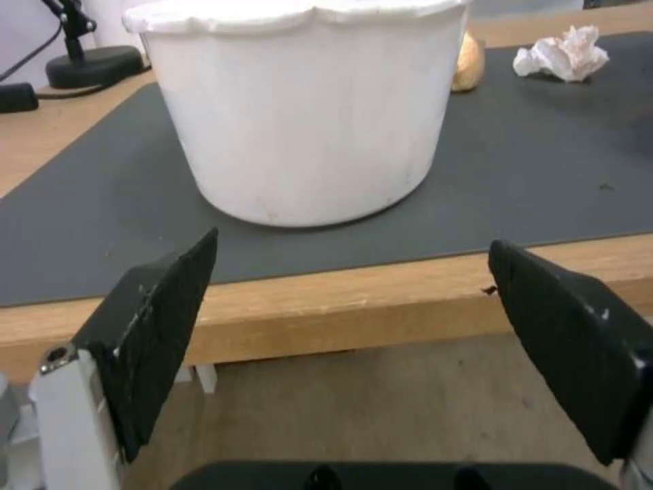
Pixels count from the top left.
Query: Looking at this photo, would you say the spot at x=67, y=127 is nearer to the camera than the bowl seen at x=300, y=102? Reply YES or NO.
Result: NO
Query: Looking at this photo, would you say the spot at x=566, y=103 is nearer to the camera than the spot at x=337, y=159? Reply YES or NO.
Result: NO
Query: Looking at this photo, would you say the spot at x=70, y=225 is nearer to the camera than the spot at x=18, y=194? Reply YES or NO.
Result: YES
